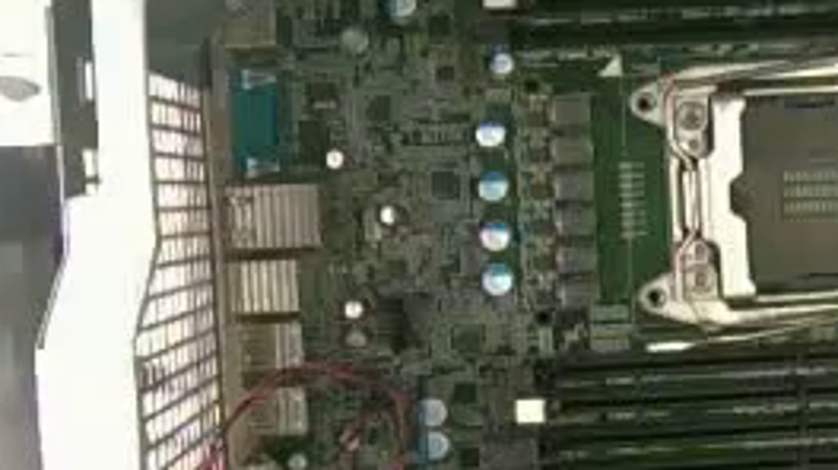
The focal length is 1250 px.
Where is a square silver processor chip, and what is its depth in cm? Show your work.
Location: (817, 173)
Opposite edges: (798, 65), (820, 312)
Span in pixels = sqrt((820 - 798)^2 + (312 - 65)^2) = 248 px
Real span ≈ 7.1 cm
Depth = focal length * real span / span in pixels = 1250 * 7.1 / 248 = 35.8 cm
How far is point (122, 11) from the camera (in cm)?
22.1
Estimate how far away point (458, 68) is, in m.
0.357
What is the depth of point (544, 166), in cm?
35.7
